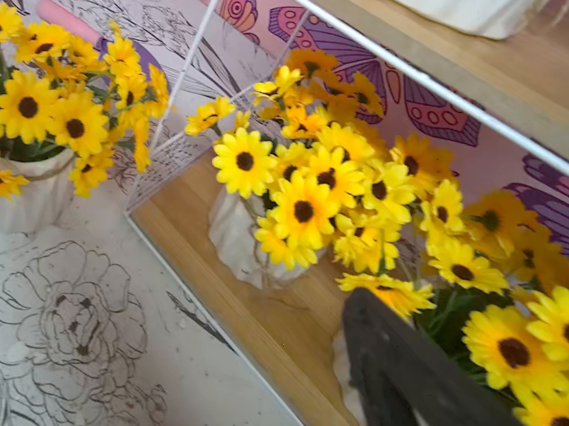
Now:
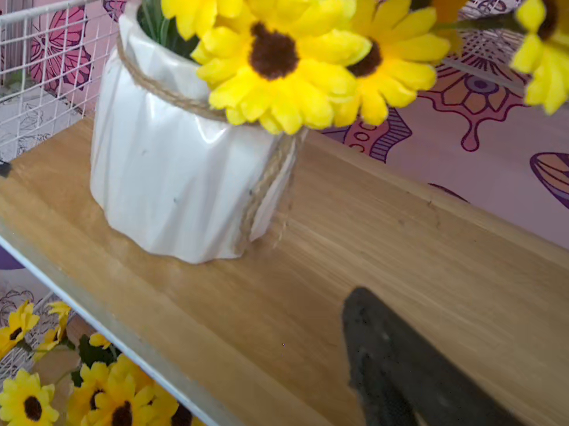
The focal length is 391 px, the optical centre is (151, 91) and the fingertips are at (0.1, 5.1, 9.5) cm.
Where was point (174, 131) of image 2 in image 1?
out of view
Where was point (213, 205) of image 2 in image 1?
out of view
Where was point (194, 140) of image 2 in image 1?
out of view
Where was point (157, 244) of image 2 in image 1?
[440, 7]
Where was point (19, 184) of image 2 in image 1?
out of view
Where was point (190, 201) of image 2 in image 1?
out of view
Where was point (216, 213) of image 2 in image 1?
out of view
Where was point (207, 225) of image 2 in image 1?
out of view
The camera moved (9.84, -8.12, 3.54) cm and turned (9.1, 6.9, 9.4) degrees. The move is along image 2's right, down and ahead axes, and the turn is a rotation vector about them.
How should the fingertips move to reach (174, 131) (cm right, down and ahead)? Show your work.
Match in image 1: out of view, so can't triangulate
Depth by eye: about 13.5 cm
Right of the camera = (x - centre x) * depth / focal length = (174 - 151) * 13.5 / 391 = 0.8 cm
Down from the camera = (y - centre y) * depth / focal length = (131 - 91) * 13.5 / 391 = 1.4 cm
Offset = (right, down, depth) - fingertips = (0.8, 1.4, 13.5) - (0.1, 5.1, 9.5) = (0.7, -3.7, 4.0) cm
Between the fingers? no
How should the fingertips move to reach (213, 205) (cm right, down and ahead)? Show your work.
Match in image 1: out of view, so can't triangulate
Depth by eye: about 14.4 cm
Right of the camera: about 2.3 cm
Down from the camera: about 3.9 cm
Offset = (right, down, depth) - fingertips = (2.3, 3.9, 14.4) - (0.1, 5.1, 9.5) = (2.2, -1.2, 4.9) cm
Between the fingers? no
